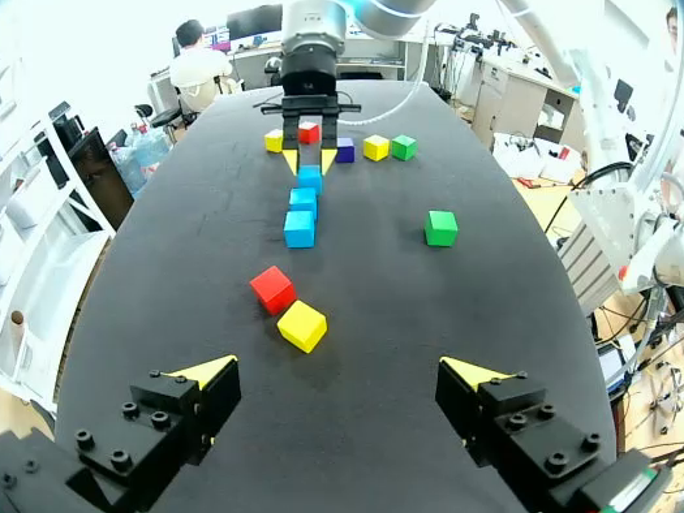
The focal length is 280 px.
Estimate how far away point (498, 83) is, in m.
1.42
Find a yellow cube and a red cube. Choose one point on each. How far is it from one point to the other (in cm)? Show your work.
Yellow cube: at (301, 326), depth: about 22.9 cm
Red cube: at (272, 289), depth: about 25.4 cm
Offset across the image: about 4.2 cm
Depth offset = 25.4 - 22.9 = 2.5 cm
Distance = sqrt(offset across the image^2 + depth offset^2) = sqrt(4.2^2 + 2.5^2) = 4.9 cm
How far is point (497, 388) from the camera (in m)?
0.07
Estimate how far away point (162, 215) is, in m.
0.37
